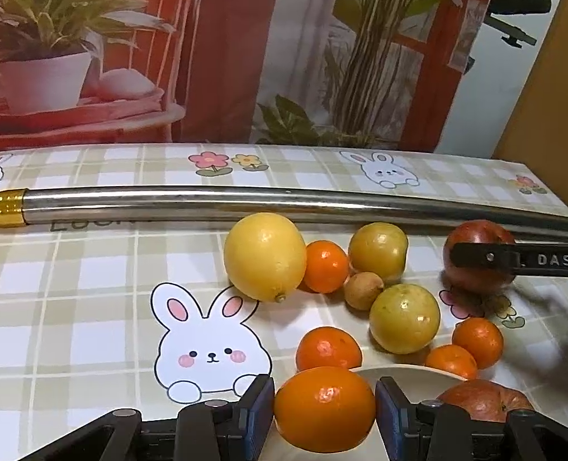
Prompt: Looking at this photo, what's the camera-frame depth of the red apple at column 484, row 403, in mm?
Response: About 169 millimetres.

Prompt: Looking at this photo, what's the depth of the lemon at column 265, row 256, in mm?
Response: About 257 millimetres.

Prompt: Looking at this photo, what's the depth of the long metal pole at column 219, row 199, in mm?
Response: About 327 millimetres.

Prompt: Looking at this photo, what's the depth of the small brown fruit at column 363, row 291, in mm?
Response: About 275 millimetres.

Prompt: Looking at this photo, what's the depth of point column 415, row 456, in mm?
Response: About 91 millimetres.

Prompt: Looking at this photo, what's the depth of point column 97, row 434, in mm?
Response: About 82 millimetres.

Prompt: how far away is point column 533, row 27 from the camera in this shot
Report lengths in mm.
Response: About 784 millimetres.

